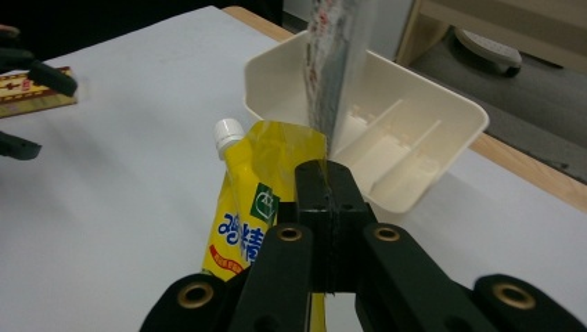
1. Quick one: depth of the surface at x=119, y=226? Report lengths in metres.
It's about 0.298 m away.
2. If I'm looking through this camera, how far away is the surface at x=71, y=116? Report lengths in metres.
About 0.394 m.
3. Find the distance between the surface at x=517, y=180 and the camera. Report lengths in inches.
Its depth is about 13.9 in.
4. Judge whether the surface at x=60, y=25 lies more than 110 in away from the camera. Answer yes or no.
no
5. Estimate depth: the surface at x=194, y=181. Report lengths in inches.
It's about 13.2 in away.
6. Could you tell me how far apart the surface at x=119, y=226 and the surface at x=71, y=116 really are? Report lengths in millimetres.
About 198 mm.
